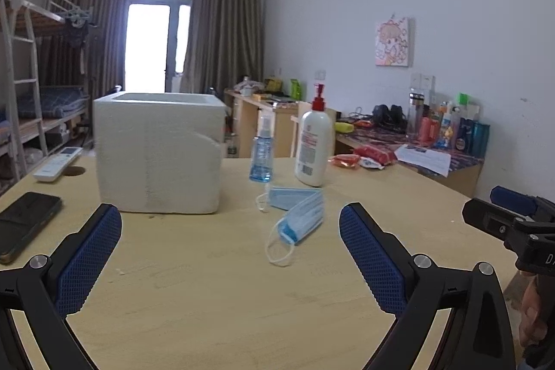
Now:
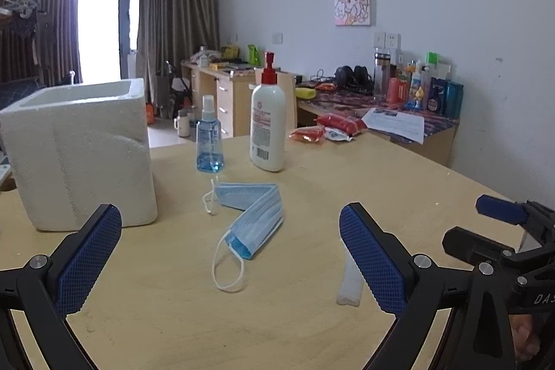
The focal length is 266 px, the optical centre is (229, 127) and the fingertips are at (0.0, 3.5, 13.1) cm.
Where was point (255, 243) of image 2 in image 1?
[301, 231]
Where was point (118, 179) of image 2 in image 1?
[193, 170]
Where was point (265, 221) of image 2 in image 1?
[310, 216]
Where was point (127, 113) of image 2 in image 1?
[211, 116]
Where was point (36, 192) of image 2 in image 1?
[115, 172]
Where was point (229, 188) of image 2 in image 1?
[281, 190]
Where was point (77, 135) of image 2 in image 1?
[165, 129]
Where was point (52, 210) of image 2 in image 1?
[125, 191]
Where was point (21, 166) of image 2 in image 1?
[107, 149]
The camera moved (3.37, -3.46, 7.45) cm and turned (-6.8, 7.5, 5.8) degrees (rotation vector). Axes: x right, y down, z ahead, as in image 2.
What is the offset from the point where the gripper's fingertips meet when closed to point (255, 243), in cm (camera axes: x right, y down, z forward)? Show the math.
Same point in image 1: (301, 231)
Lens distortion: small
With the camera's turn undone = (301, 231) rotated by (6.8, -7.5, -5.8) degrees = (271, 188)
Parallax in y = 188 − 243 = -55 px
Pixels from centre = 188 − 127 = 61 px
Depth = (focal length × move down − pixels from centre × move ahead) / parallax = (266 × (-3.46) − 61 × 7.45) / (-55) = (-920.36 − 454.45) / (-55) = -1374.81 / (-55) = 25.0 cm
Right of the camera ≈ 2.5 cm
Down from the camera ≈ 11.6 cm
From the fingertips = (right, down, depth) − fingertips = (2.5, 11.6, 25.0) − (0.0, 3.5, 13.1) = (2.5, 8.1, 11.9) cm
Between the fingers? no
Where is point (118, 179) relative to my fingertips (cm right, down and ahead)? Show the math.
Same point in image 1: (193, 170)
Lens distortion: too large to triangulate
Depth ≈ 27.5 cm
Right of the camera ≈ -12.5 cm
Down from the camera ≈ 5.8 cm
From the fingertips = (right, down, depth) − fingertips = (-12.5, 5.8, 27.5) − (0.0, 3.5, 13.1) = (-12.5, 2.3, 14.4) cm
Between the fingers? no
